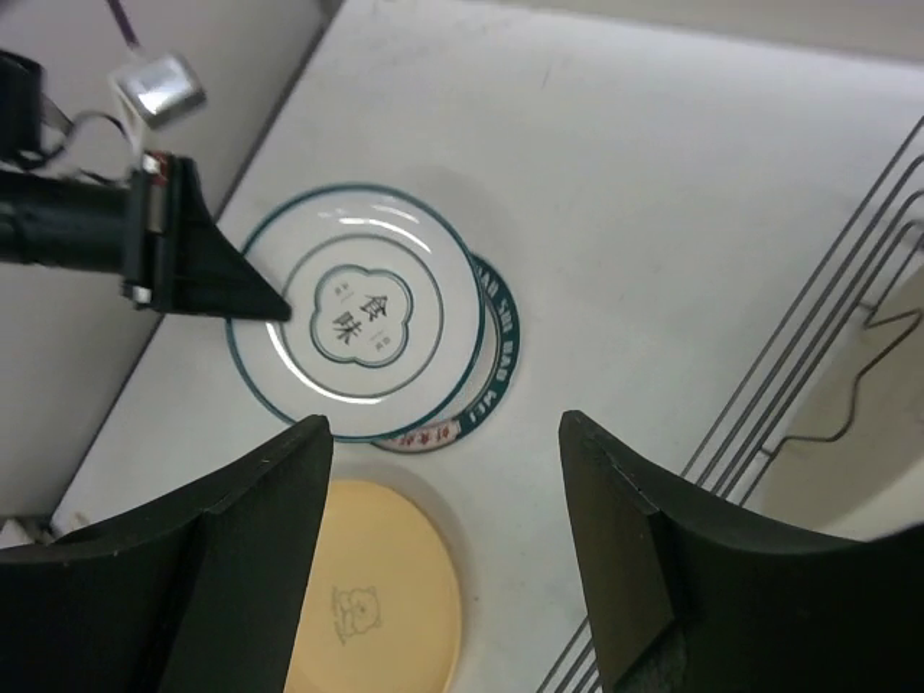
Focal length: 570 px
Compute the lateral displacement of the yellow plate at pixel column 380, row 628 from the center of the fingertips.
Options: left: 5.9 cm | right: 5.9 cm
left: 5.9 cm

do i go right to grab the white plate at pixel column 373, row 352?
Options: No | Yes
No

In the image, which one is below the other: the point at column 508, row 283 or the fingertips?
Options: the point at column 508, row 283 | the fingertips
the fingertips

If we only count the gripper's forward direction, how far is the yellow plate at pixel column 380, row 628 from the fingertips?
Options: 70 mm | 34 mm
34 mm

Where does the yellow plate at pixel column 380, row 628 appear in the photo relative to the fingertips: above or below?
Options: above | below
below

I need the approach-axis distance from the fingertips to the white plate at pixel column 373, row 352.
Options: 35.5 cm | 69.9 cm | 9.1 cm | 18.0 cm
18.0 cm

